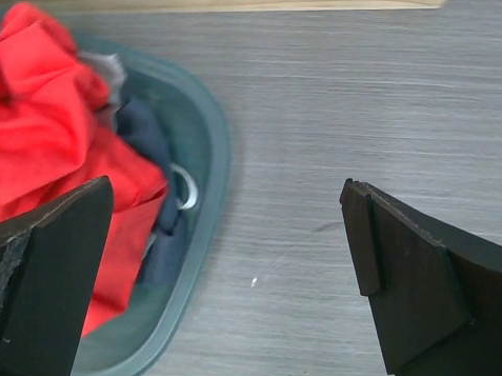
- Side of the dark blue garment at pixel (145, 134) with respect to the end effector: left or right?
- Left.
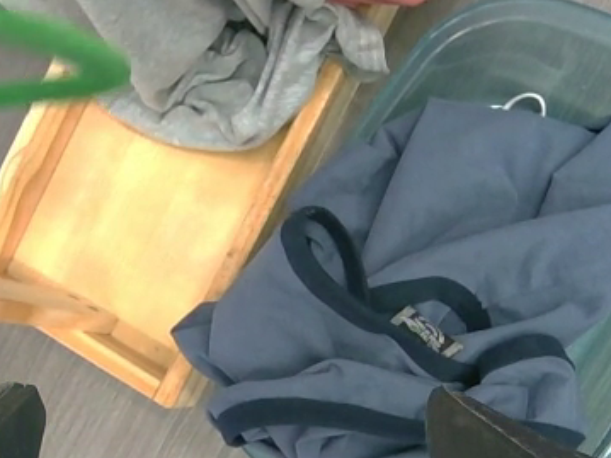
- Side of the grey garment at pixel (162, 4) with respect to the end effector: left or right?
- Left.
